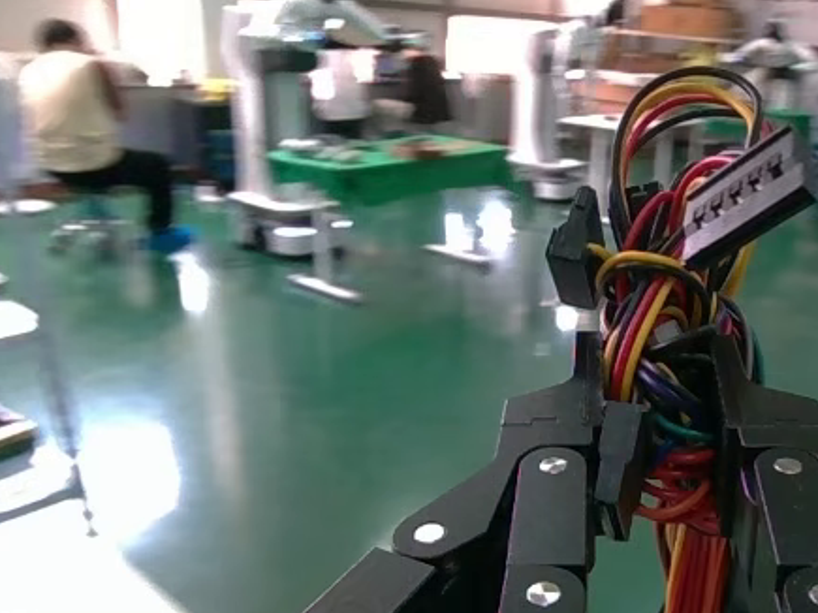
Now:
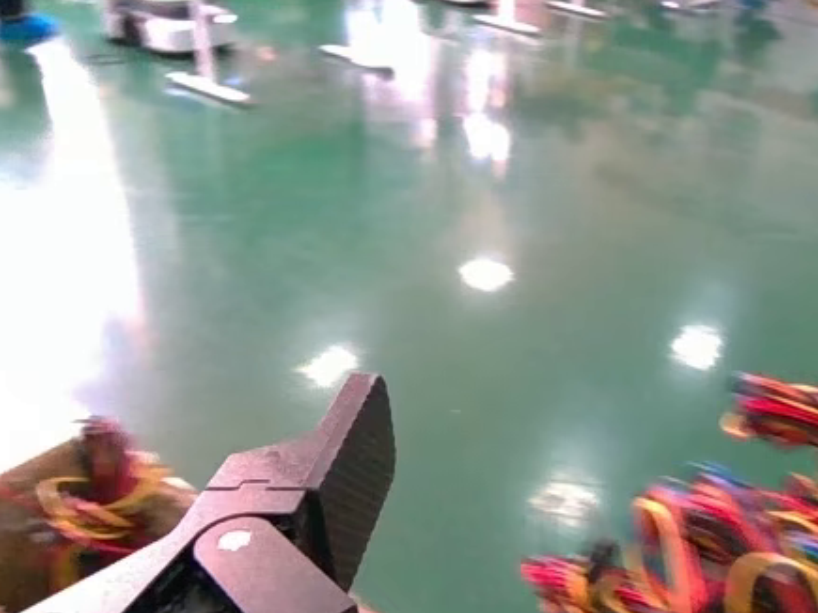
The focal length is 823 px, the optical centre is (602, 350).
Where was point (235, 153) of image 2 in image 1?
[343, 345]
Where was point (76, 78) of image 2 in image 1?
[209, 280]
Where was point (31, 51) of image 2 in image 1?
[173, 258]
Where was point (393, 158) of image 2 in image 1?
[486, 347]
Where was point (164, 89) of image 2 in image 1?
[284, 288]
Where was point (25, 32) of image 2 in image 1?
[170, 242]
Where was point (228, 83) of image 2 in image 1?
[341, 282]
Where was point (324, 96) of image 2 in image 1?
[426, 291]
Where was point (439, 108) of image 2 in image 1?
[529, 297]
